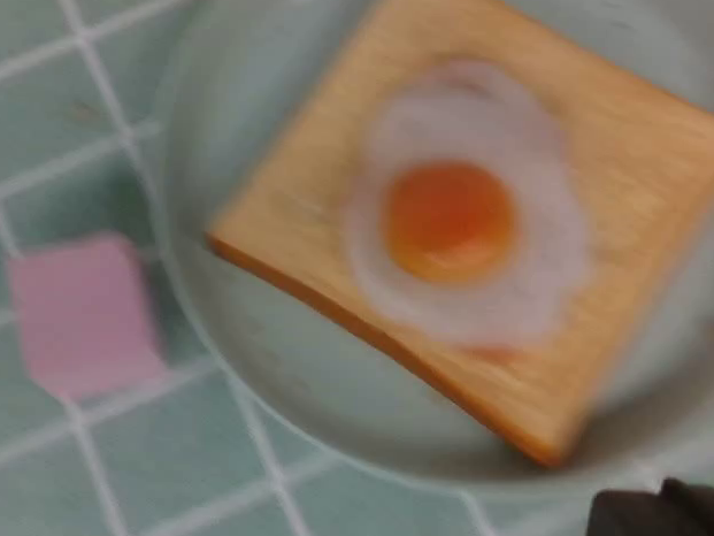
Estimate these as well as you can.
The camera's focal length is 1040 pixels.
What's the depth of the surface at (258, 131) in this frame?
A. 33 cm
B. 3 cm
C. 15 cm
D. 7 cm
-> A
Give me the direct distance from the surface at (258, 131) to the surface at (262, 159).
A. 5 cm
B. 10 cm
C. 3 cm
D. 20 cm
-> C
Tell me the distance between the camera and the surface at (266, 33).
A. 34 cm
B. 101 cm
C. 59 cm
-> A
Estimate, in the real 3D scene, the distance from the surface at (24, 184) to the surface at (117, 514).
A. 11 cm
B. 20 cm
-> A
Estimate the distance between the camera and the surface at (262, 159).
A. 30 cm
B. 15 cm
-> A
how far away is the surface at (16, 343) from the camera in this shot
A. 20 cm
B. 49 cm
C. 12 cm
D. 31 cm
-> D
